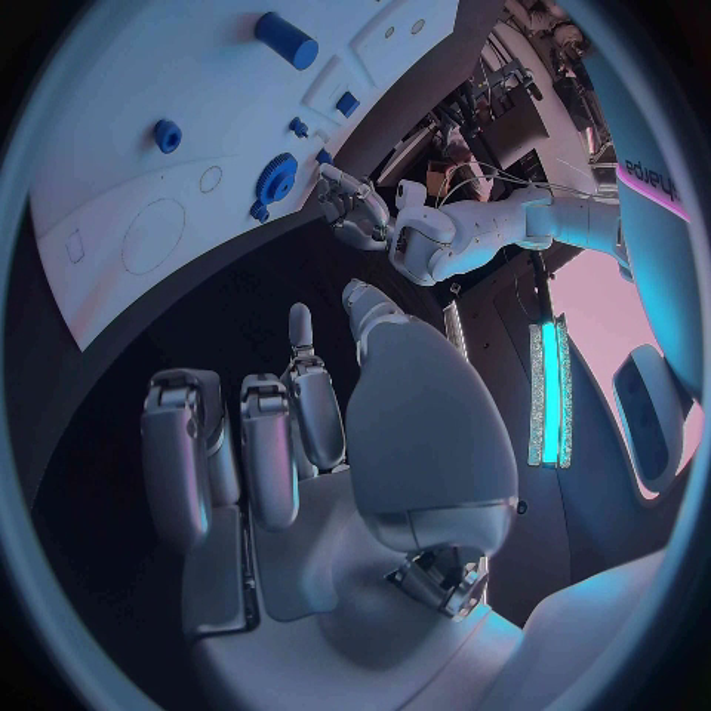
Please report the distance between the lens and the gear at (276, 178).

Roughly 19.1 centimetres.

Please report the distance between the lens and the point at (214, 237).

Roughly 18.8 centimetres.

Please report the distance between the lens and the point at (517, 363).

Roughly 137.2 centimetres.

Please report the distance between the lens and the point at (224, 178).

Roughly 13.6 centimetres.

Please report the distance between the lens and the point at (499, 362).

Roughly 151.1 centimetres.

